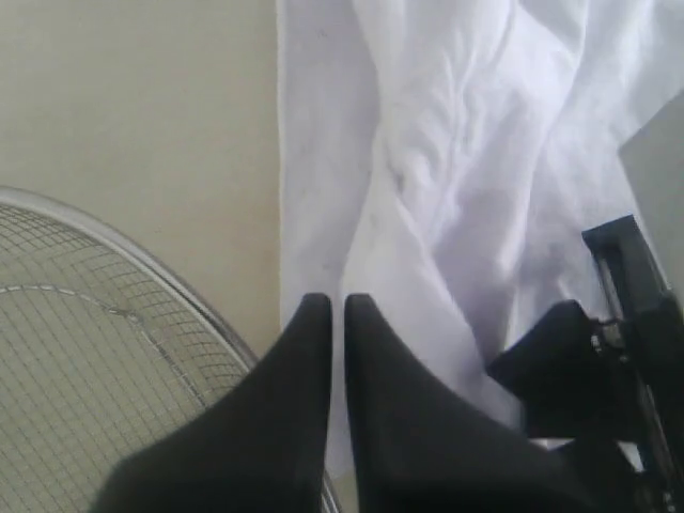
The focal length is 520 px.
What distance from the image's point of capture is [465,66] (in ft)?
0.882

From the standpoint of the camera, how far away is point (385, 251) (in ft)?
0.851

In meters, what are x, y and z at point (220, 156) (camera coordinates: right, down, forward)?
(-0.058, -0.037, 0.256)

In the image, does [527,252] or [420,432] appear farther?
[527,252]

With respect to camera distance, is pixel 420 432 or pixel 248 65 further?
pixel 248 65

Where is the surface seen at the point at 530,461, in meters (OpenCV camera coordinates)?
(0.023, 0.027, 0.064)

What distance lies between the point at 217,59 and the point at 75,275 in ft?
0.409

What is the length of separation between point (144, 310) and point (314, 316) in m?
0.161

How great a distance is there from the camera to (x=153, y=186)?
0.253 m

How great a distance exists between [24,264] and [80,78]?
0.093 m

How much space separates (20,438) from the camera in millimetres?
259

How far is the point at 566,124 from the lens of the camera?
10.98 inches

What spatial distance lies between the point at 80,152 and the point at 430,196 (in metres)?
0.170

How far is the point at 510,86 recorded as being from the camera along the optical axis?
0.895 ft

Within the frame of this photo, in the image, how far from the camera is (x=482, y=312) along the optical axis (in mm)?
278

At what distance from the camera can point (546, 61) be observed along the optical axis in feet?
0.900

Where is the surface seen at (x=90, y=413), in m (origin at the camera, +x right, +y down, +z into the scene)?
(-0.120, 0.087, 0.255)

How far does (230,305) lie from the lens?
26.3 centimetres

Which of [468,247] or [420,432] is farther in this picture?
[468,247]

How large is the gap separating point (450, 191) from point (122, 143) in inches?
6.39

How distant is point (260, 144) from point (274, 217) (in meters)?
0.036
